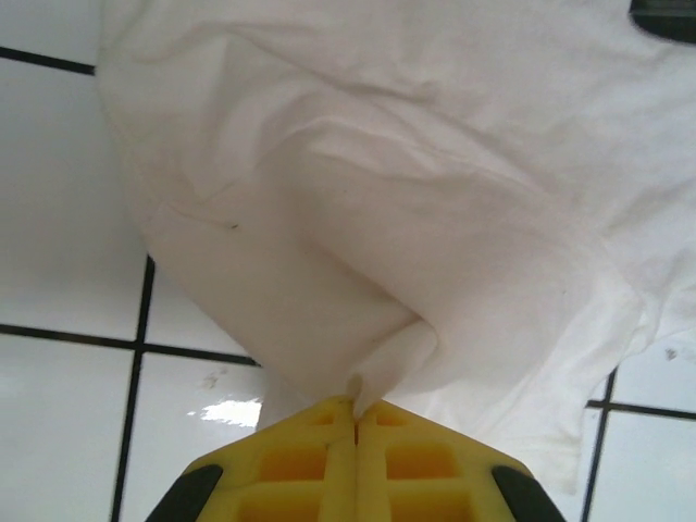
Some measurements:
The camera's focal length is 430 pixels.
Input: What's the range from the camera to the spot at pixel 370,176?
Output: 0.163 meters
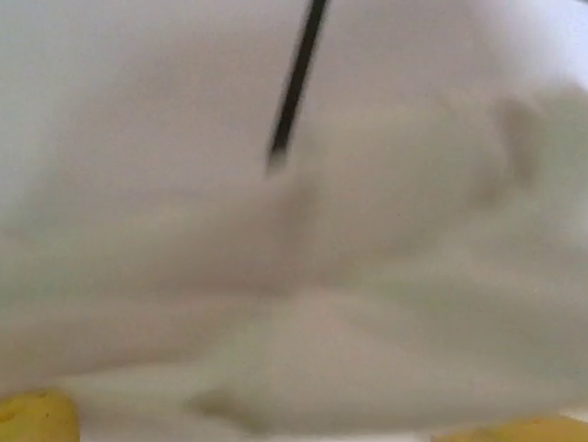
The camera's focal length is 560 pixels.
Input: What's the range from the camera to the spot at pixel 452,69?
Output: 0.126 meters
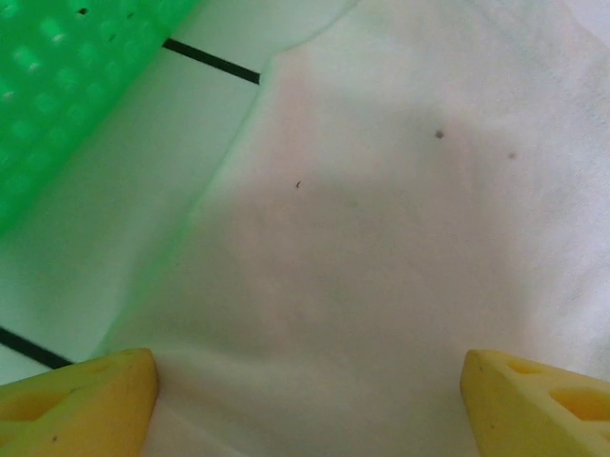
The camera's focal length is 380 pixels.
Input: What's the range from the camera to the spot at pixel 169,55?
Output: 0.122 meters
